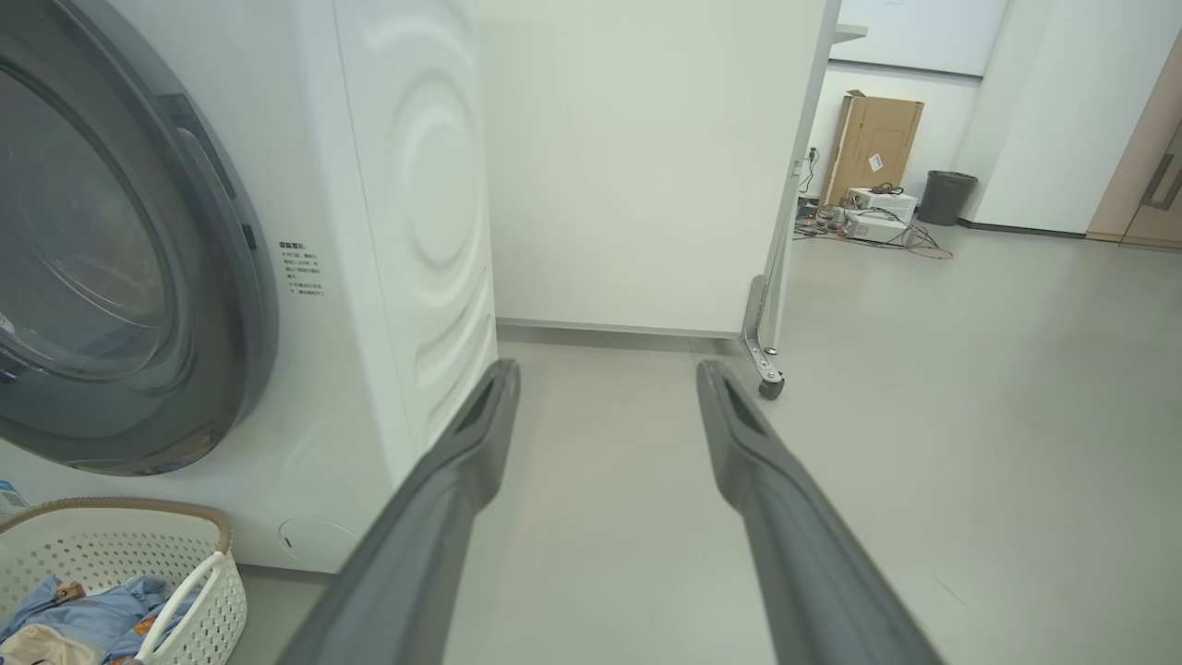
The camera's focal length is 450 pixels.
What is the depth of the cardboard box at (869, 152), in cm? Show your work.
Physical size ≈ 46.6 cm
Edges: (834, 143), (906, 162)
Apparent size = sqrt((906 - 834)^2 + (162 - 143)^2) = 74 px
Depth = focal length * physical size / apparent size = 450 * 46.6 / 74 = 283.4 cm
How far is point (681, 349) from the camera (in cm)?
121.2
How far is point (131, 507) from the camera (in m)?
0.514
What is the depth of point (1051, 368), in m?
1.194
